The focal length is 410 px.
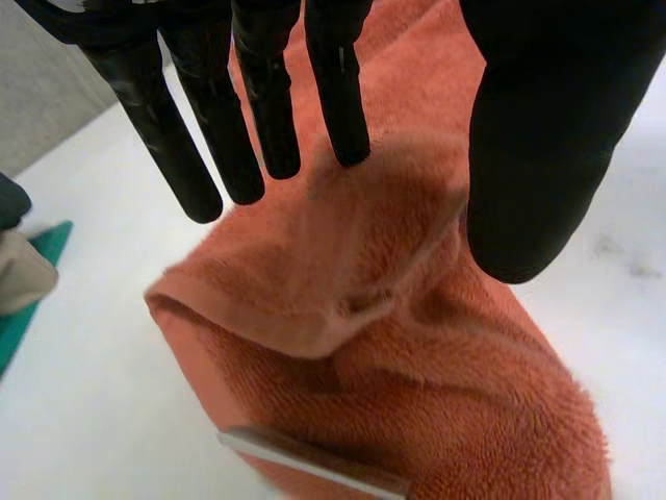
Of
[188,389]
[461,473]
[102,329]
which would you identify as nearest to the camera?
[461,473]

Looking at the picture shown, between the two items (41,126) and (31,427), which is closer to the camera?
(31,427)

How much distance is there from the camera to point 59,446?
7.52 inches

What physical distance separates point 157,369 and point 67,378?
0.06 m

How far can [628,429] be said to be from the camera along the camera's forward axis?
12.8cm

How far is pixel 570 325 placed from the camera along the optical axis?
157 mm

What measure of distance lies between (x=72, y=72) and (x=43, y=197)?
9.08 inches

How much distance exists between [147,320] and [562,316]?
0.684 ft

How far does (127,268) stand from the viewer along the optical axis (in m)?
0.27

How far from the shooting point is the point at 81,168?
45.7 centimetres

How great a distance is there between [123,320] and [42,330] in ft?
0.23

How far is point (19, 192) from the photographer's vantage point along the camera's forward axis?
30.6 cm

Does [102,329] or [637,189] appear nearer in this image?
[637,189]

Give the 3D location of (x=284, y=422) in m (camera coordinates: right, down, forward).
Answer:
(-0.017, 0.059, 0.142)

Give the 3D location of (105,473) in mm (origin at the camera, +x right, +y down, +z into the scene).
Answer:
(-97, 94, 172)

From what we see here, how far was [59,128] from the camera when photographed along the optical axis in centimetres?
57.4

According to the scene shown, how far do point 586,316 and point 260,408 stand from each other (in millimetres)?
129

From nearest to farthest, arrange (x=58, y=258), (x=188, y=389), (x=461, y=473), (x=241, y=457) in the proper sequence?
(x=461, y=473)
(x=241, y=457)
(x=188, y=389)
(x=58, y=258)

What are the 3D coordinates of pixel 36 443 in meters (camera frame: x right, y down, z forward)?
(-0.145, 0.092, 0.197)

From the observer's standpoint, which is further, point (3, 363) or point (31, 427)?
point (3, 363)

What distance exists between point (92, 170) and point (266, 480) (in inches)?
16.13

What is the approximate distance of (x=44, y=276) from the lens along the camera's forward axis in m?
0.28

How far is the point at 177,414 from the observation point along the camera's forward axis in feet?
0.59
